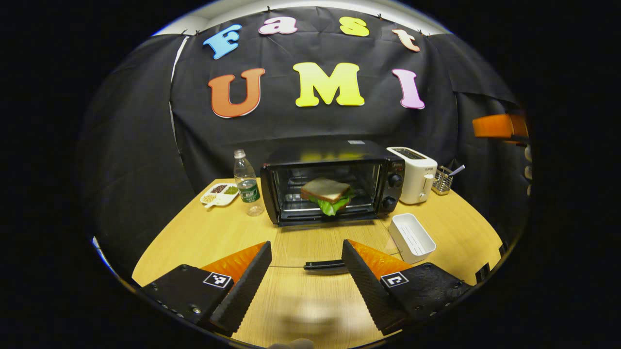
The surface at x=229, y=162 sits 0.746 metres from the camera.
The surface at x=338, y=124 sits 0.690 metres from the camera.
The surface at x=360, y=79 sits 0.600 metres from the camera.
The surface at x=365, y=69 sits 0.573 metres from the camera.
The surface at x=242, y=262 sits 0.095 metres from the camera.
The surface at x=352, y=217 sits 0.371 metres from the camera.
